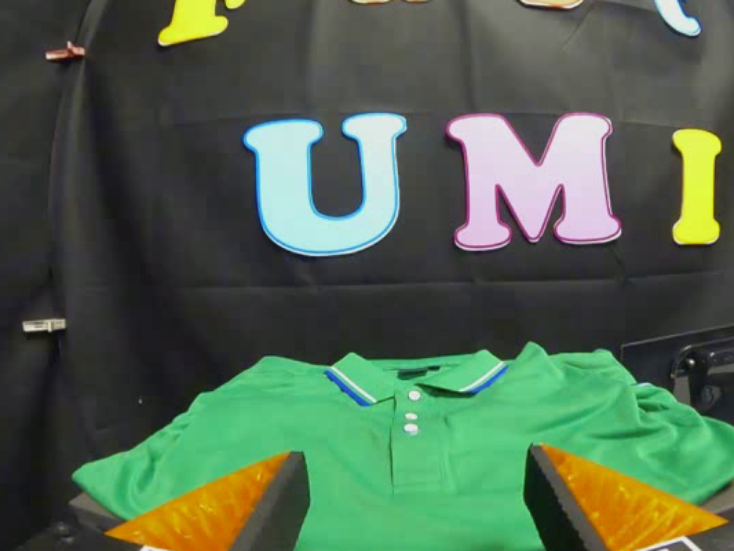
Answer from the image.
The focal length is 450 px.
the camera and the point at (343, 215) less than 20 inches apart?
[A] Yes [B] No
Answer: B
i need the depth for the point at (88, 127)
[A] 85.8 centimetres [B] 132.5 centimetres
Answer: A
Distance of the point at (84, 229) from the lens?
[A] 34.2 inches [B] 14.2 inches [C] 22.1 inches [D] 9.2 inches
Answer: A
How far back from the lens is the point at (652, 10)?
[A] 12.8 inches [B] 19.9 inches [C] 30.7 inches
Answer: C
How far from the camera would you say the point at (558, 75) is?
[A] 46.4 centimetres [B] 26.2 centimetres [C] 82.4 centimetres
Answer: C
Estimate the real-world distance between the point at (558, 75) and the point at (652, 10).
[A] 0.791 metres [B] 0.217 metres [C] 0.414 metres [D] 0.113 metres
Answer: C
